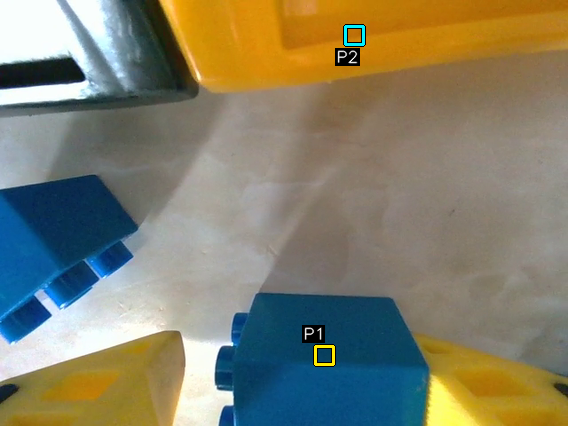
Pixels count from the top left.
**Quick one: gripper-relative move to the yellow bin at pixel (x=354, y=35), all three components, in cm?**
1 right, 7 up, 1 back

